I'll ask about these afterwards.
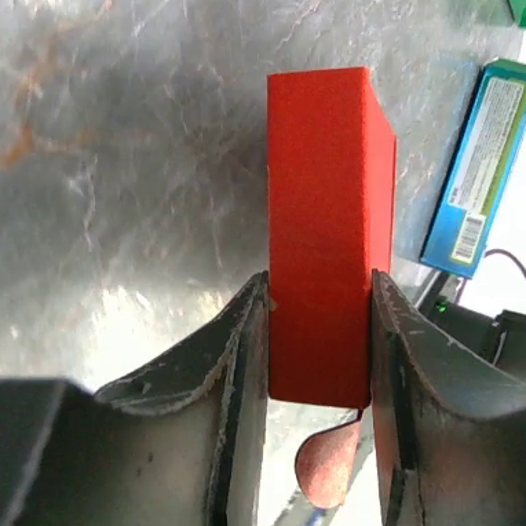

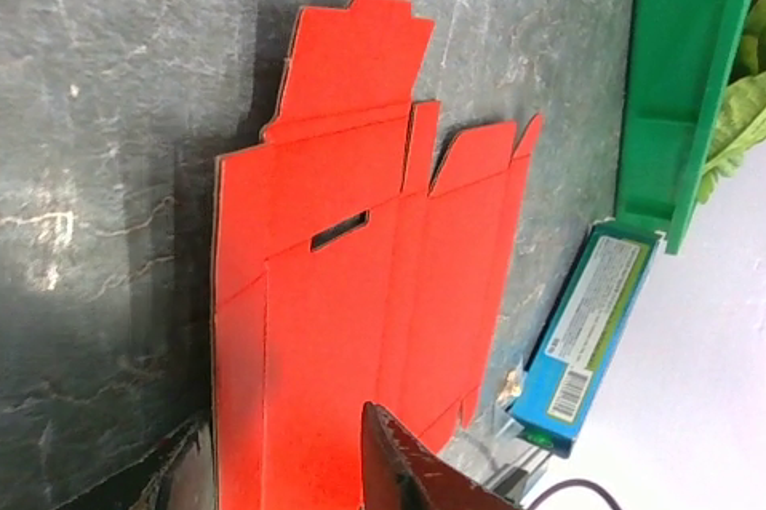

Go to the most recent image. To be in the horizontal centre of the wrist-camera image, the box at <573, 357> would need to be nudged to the left.
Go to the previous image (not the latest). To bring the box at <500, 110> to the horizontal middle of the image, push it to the left.
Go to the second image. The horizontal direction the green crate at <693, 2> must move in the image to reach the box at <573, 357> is left.
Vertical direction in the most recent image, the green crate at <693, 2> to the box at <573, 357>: down.
